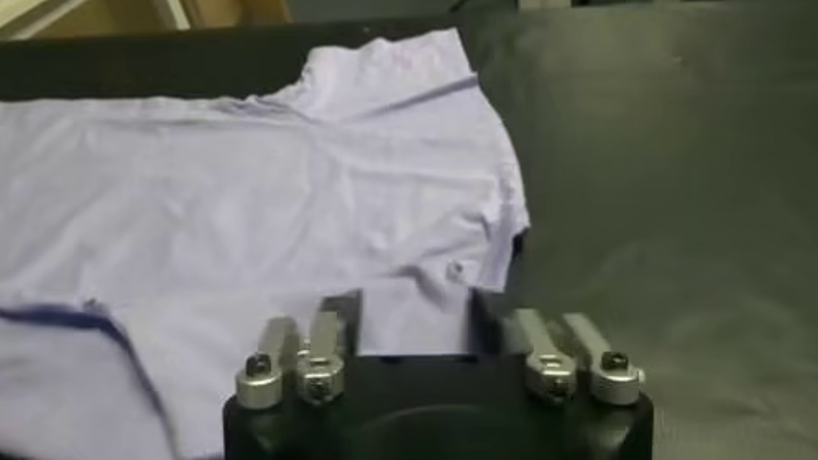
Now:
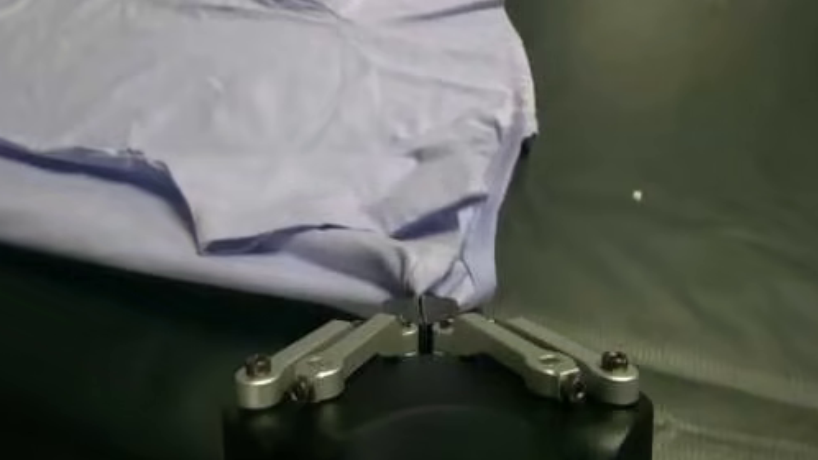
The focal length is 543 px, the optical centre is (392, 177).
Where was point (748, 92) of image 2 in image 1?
[753, 195]
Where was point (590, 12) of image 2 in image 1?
[550, 113]
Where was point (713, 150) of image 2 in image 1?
[728, 283]
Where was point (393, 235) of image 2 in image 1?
out of view
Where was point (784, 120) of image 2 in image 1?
[807, 229]
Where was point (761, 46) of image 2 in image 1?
[754, 131]
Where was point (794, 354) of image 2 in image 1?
out of view
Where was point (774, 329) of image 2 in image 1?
out of view
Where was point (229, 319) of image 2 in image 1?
out of view
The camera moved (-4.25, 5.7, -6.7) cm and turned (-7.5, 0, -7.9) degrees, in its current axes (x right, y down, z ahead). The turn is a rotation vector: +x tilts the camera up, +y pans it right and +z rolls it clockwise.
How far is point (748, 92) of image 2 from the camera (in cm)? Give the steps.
Same point in image 1: (753, 195)
Lens distortion: small
With the camera's turn undone = (753, 195) rotated by (7.5, 0, 7.9) degrees = (751, 174)
Shift in y = 174 - 92 = 82 px
Pixels from centre = 174 - 177 = -3 px
Depth = (focal length · move down - pixels from centre · move ahead) / shift = (543 · 5.7 - (-3) · (-6.7)) / 82 = (3095.1 - 20.1) / 82 = 3075 / 82 = 37.5 cm
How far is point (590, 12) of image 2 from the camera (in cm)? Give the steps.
Same point in image 1: (550, 113)
Lens distortion: small
With the camera's turn undone = (550, 113) rotated by (7.5, 0, 7.9) degrees = (566, 63)
Shift in y = 63 - 12 = 51 px
Pixels from centre = 63 - 177 = -114 px
Depth = (focal length · move down - pixels from centre · move ahead) / shift = (543 · 5.7 - (-114) · (-6.7)) / 51 = (3095.1 - 763.8) / 51 = 2331.3 / 51 = 45.7 cm
